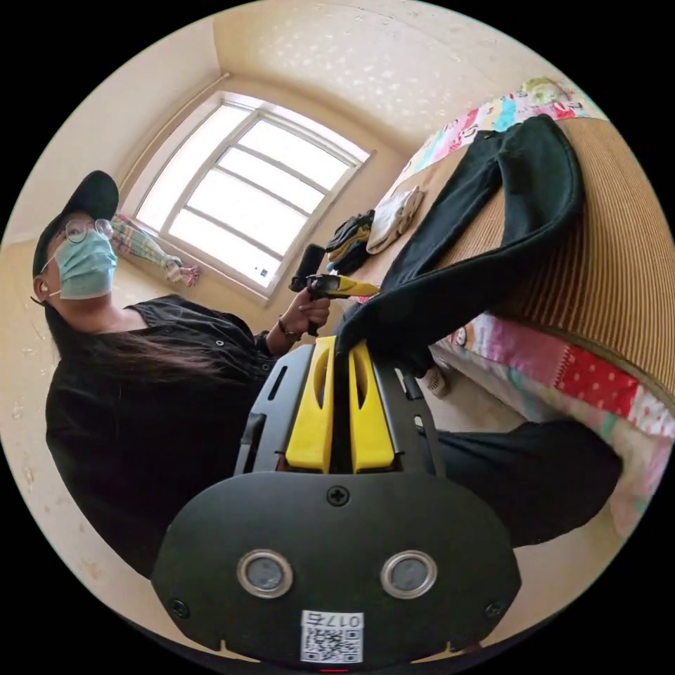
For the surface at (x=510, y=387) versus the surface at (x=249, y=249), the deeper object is the surface at (x=249, y=249).
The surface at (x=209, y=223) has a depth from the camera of 4.9 feet.
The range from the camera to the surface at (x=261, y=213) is 5.2 feet.
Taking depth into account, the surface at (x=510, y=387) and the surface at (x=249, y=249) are 6.9 feet apart.
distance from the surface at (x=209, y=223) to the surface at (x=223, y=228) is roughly 0.5 feet
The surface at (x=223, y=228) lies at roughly 5.1 feet from the camera.
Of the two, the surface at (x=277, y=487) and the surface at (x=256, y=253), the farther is the surface at (x=256, y=253).
